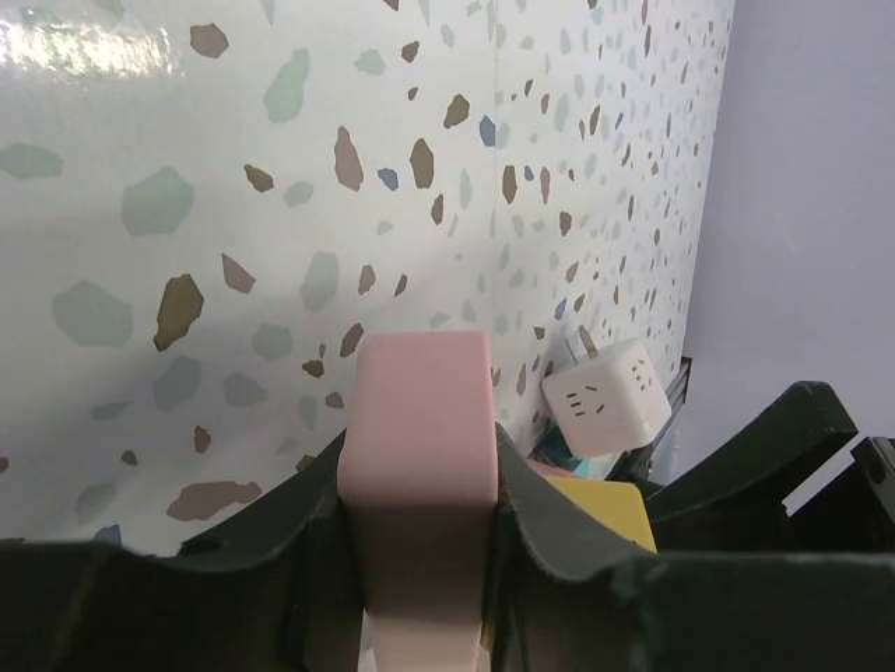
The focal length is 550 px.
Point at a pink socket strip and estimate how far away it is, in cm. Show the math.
Pixel: (417, 465)
Opposite edges: (344, 501), (495, 501)
Span in the image = 495 − 344 = 151 px
Real span ≈ 2.6 cm
Depth = focal length × real span ÷ span in the image = 550 × 2.6 ÷ 151 = 9.5 cm
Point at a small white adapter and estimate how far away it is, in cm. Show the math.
Pixel: (610, 406)
Opposite edges: (552, 413), (653, 368)
Span in the image = √((653 − 552)² + (413 − 368)²) = 111 px
Real span ≈ 7.0 cm
Depth = focal length × real span ÷ span in the image = 550 × 7.0 ÷ 111 = 34.7 cm
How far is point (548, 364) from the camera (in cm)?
36.2
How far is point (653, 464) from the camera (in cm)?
73.5
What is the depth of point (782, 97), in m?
0.62
